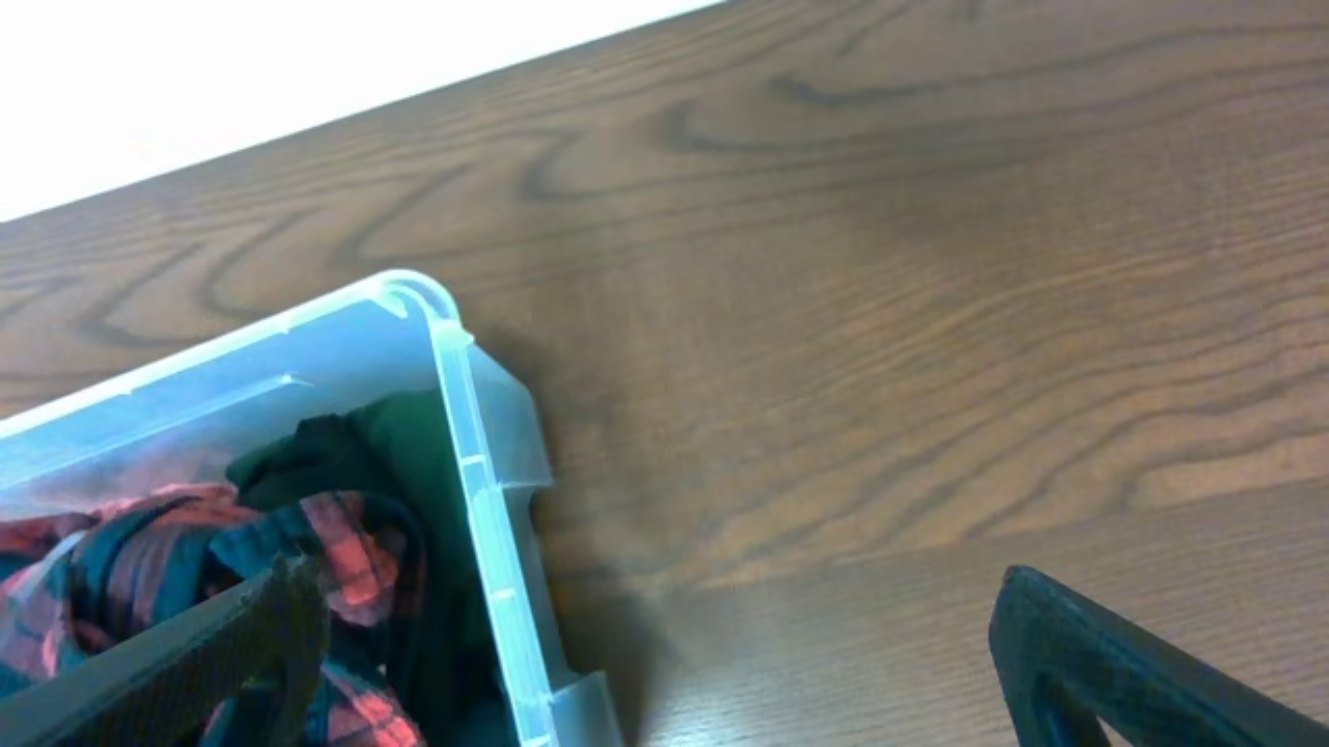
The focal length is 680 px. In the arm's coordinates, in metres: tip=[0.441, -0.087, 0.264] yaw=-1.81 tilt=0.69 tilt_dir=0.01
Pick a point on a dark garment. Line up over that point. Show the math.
Dark garment: pixel (376, 449)
Spot straight below the gripper: (762, 559)
Error right in the image: about -0.206 m
Error up in the image: about 0.056 m
Image right, in the arm's axes = (cos(yaw), sin(yaw)) = (cos(-1.81), sin(-1.81)) = (-0.237, -0.972)
Image up, in the arm's axes = (-sin(yaw), cos(yaw)) = (0.972, -0.237)
Move = error right * image right + error up * image up = -0.206 * (-0.237, -0.972) + 0.056 * (0.972, -0.237) = (0.103, 0.187) m
Goal = tip + move = (0.441, -0.087) + (0.103, 0.187) = (0.544, 0.100) m
Distance to move = sqrt(0.103^2 + 0.187^2) = 0.213 m
Lined up before the move (within 0.02 m)? 0.213 >= 0.02, so no
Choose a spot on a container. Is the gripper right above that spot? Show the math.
Container: pixel (366, 343)
Spot straight below the gripper: (762, 559)
Error right in the image: about -0.178 m
Error up in the image: about 0.099 m
Image right, in the arm's axes = (cos(yaw), sin(yaw)) = (cos(-1.81), sin(-1.81)) = (-0.237, -0.972)
Image up, in the arm's axes = (-sin(yaw), cos(yaw)) = (0.972, -0.237)
Move = error right * image right + error up * image up = -0.178 * (-0.237, -0.972) + 0.099 * (0.972, -0.237) = (0.138, 0.150) m
Goal = tip + move = (0.441, -0.087) + (0.138, 0.150) = (0.579, 0.063) m
Distance to move = sqrt(0.138^2 + 0.150^2) = 0.204 m
Lined up (within 0.02 m)? 0.204 >= 0.02, so no
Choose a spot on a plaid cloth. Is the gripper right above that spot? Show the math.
Plaid cloth: pixel (113, 567)
Spot straight below the gripper: (762, 559)
Error right in the image: about -0.229 m
Error up in the image: about -0.003 m
Image right, in the arm's axes = (cos(yaw), sin(yaw)) = (cos(-1.81), sin(-1.81)) = (-0.237, -0.972)
Image up, in the arm's axes = (-sin(yaw), cos(yaw)) = (0.972, -0.237)
Move = error right * image right + error up * image up = -0.229 * (-0.237, -0.972) + (-0.003) * (0.972, -0.237) = (0.051, 0.223) m
Goal = tip + move = (0.441, -0.087) + (0.051, 0.223) = (0.492, 0.136) m
Distance to move = sqrt(0.051^2 + 0.223^2) = 0.229 m
Lined up (within 0.02 m)? 0.229 >= 0.02, so no
